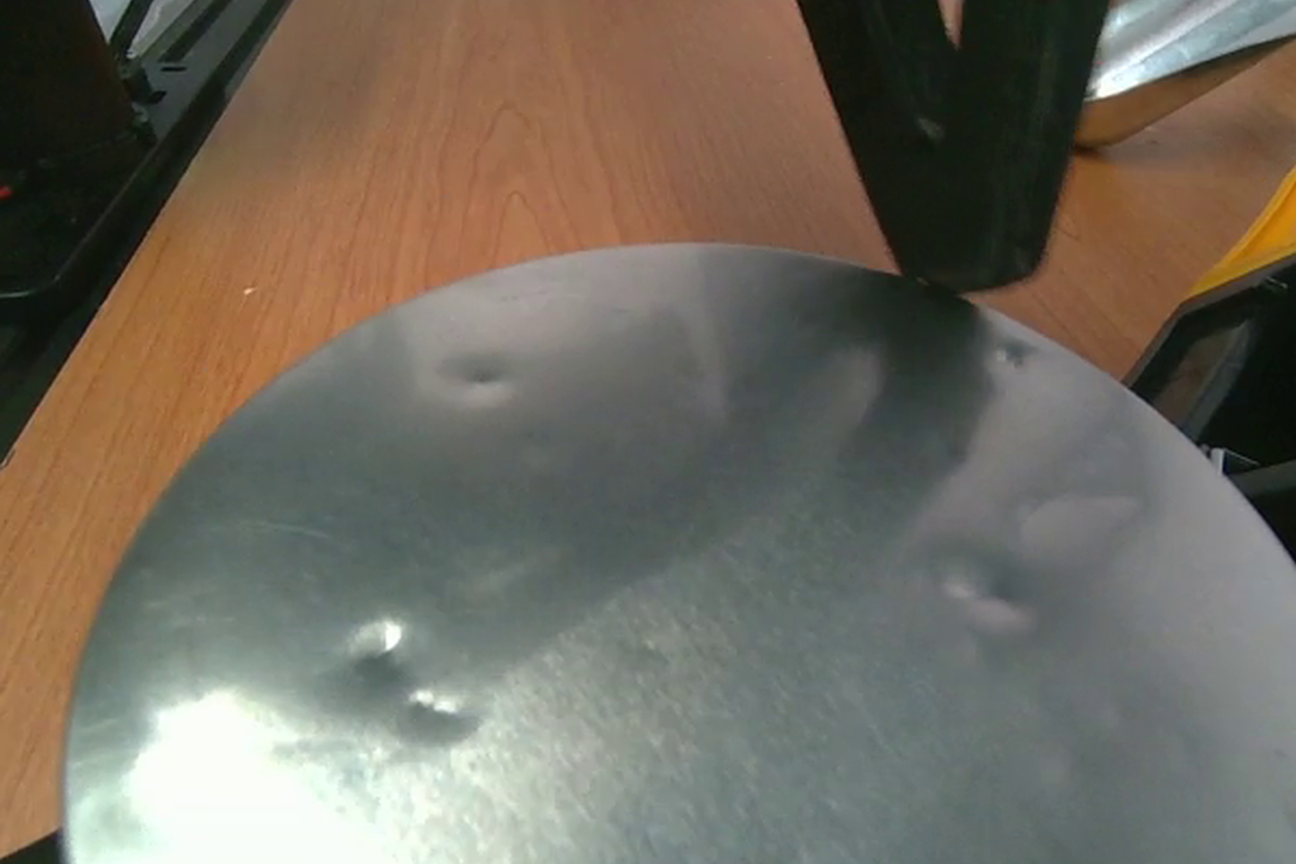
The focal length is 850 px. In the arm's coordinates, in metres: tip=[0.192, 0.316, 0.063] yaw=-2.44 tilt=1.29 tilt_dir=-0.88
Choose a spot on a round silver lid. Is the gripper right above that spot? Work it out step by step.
Round silver lid: at (666, 618)
Where the gripper would land: (704, 775)
Gap right in the image ≈ -0.004 m
Gap up in the image ≈ -0.015 m (measured in the arm's xy plane; from this camera angle, the point appears above the landing spot)
Image right, in the arm's axes = (cos(yaw), sin(yaw)) = (cos(-2.44), sin(-2.44)) = (-0.764, -0.645)
Image up, in the arm's axes = (-sin(yaw), cos(yaw)) = (0.645, -0.764)
Move = gap right · image right + gap up · image up = -0.004 · (-0.764, -0.645) + (-0.015) · (0.645, -0.764) = (-0.007, 0.014) m
Target = tip + move = (0.192, 0.316) + (-0.007, 0.014) = (0.185, 0.330) m
Length of the move = √((-0.007)² + 0.014²) = 0.016 m
Lined up (within 0.02 m)? 0.016 < 0.02, so yes
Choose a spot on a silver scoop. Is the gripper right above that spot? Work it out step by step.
Silver scoop: at (1186, 37)
Where the gripper would land: (704, 775)
Gap right in the image ≈ 0.194 m
Gap up in the image ≈ 0.330 m
Image right, in the arm's axes = (cos(yaw), sin(yaw)) = (cos(-2.44), sin(-2.44)) = (-0.764, -0.645)
Image up, in the arm's axes = (-sin(yaw), cos(yaw)) = (0.645, -0.764)
Move = gap right · image right + gap up · image up = 0.194 · (-0.764, -0.645) + 0.330 · (0.645, -0.764) = (0.065, -0.377) m
Target = tip + move = (0.192, 0.316) + (0.065, -0.377) = (0.257, -0.061) m
Length of the move = √(0.065² + (-0.377)²) = 0.383 m
Lined up (within 0.02 m)? 0.383 ≥ 0.02, so no
